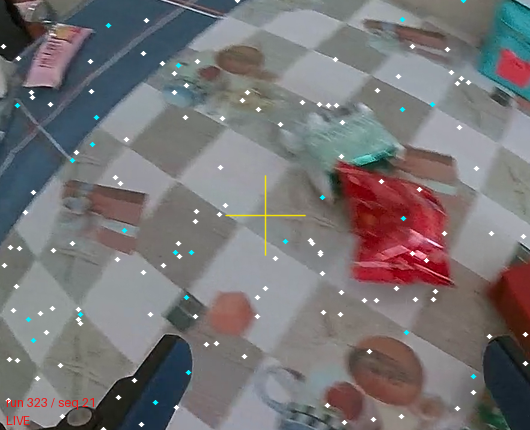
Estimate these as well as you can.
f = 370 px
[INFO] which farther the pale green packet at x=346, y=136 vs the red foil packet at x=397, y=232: the pale green packet
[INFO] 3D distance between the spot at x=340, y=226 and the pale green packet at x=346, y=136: 6 cm
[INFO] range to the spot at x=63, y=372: 22 cm
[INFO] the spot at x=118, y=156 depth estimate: 30 cm
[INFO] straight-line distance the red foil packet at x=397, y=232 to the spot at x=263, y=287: 9 cm
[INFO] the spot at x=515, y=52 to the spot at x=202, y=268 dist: 32 cm
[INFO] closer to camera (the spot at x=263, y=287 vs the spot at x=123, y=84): the spot at x=263, y=287
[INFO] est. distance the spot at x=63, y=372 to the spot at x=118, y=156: 18 cm
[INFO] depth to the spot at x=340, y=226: 25 cm
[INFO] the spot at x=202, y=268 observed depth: 25 cm
